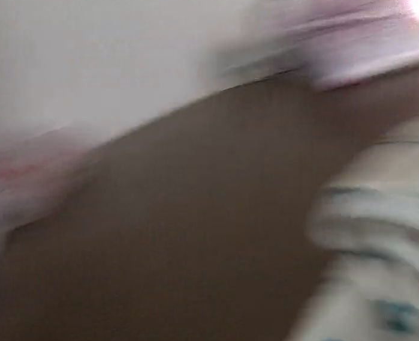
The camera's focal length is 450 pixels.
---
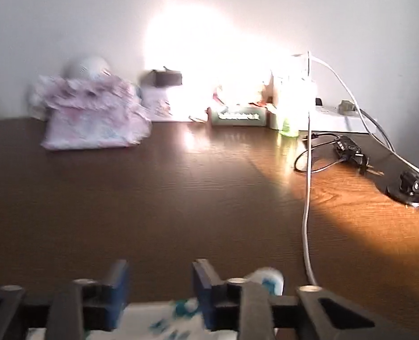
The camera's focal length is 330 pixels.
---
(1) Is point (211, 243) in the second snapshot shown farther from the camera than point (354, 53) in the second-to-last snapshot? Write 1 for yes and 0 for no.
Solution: 0
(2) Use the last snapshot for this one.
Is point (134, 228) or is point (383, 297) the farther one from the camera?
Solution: Point (134, 228)
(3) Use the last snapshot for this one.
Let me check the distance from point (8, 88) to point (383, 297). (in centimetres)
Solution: Approx. 79.5cm
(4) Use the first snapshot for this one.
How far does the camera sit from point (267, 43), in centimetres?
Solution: Approx. 68.7cm
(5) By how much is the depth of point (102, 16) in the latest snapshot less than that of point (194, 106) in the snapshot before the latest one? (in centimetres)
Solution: 13.6cm
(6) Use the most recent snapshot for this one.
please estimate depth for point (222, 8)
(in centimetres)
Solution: Approx. 59.8cm
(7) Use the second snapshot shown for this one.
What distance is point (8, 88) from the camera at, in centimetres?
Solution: Approx. 65.6cm
